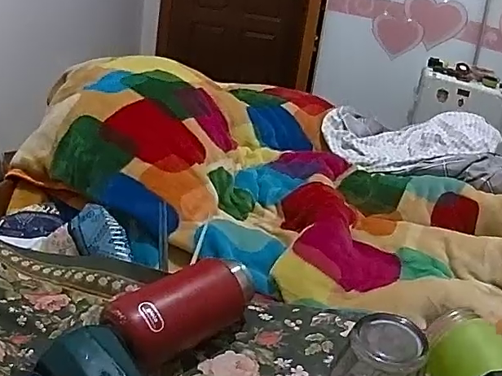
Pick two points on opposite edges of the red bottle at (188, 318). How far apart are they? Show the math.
True size ≈ 5.9 cm
Endpoints: (163, 276), (203, 342)
Apparent size = √((203 - 163)² + (342 - 276)²) = 77 px
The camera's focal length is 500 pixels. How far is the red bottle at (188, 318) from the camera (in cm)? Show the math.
Distance from the camera = focal length × true size / apparent size = 500 × 5.9 / 77 = 38.3 cm
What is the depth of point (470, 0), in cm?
188.5
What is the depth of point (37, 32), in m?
1.71
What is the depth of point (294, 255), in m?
0.66
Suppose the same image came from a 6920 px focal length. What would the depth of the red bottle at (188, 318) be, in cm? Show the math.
Distance from the camera = focal length × true size / apparent size = 6920 × 5.9 / 77 = 530.2 cm
